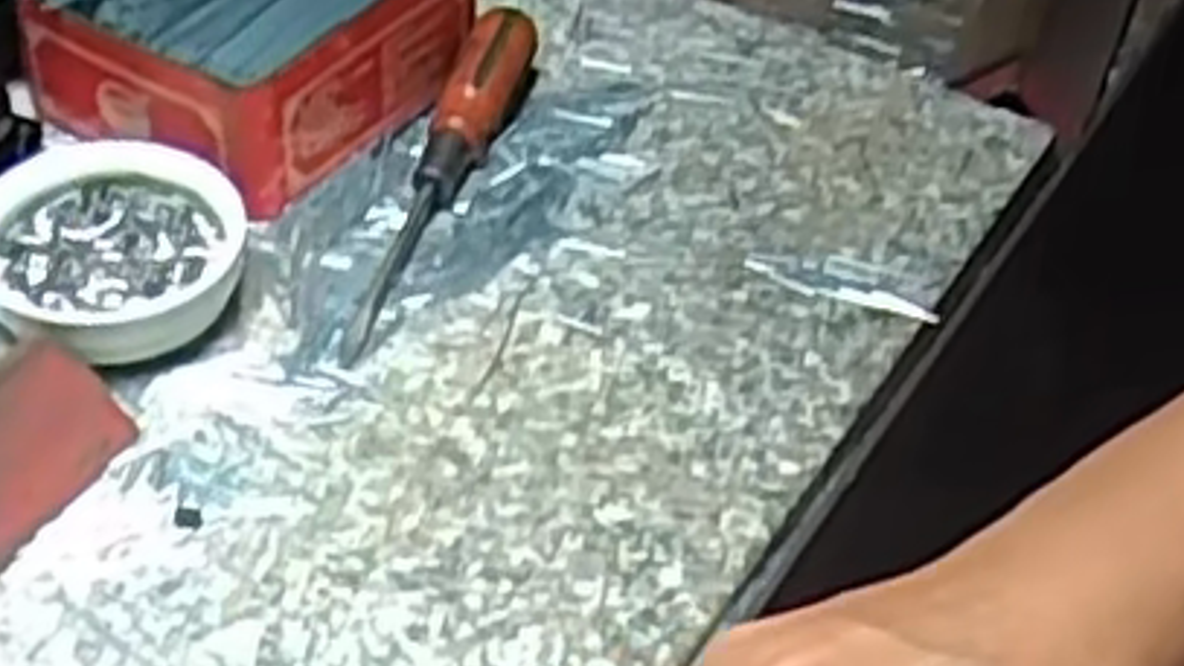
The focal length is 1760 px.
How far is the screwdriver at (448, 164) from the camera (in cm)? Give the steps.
Edge pixels: (520, 9), (355, 361)
Physical size across the view: about 11.6 cm
Size in pixels = sqrt((520 - 355)^2 + (361 - 9)^2) = 389 px
Distance = focal length * physical size / size in pixels = 1760 * 11.6 / 389 = 52.5 cm
